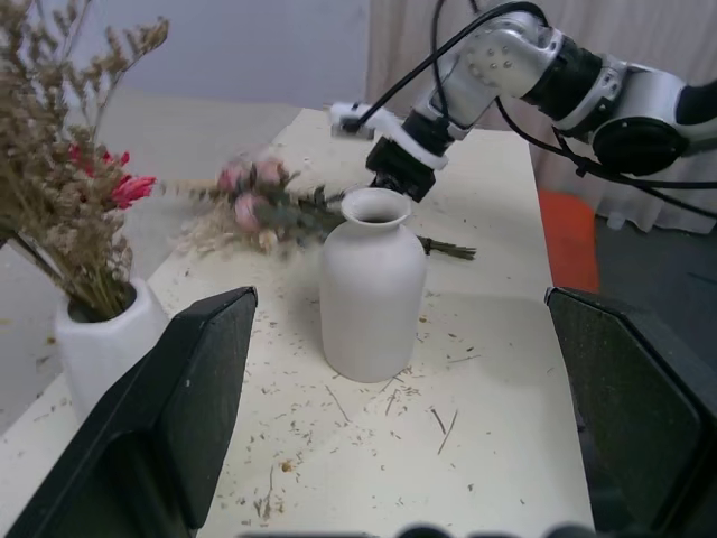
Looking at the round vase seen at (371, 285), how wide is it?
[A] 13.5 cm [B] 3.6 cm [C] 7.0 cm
[C] 7.0 cm
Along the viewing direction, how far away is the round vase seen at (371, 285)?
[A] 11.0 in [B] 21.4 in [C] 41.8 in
[A] 11.0 in
